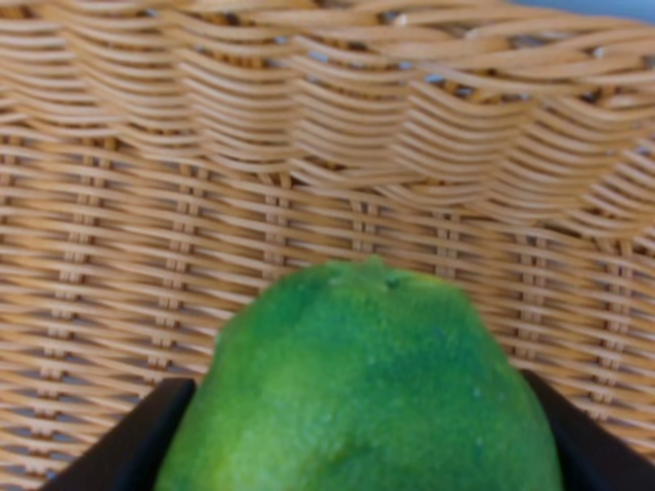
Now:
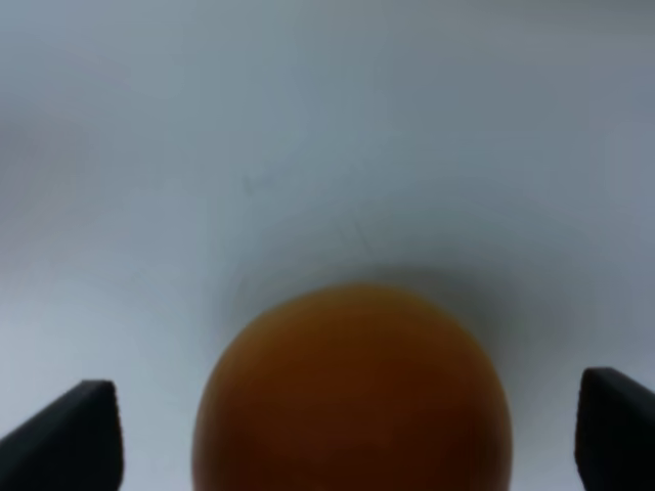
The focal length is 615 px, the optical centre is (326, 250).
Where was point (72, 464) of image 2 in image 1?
on the gripper
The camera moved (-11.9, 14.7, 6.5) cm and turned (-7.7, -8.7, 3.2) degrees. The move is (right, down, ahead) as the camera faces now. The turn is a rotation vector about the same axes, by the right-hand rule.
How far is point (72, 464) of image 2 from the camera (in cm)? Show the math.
Same point in image 1: it moves with the camera, so can't triangulate
Estimated depth ≈ 10.1 cm
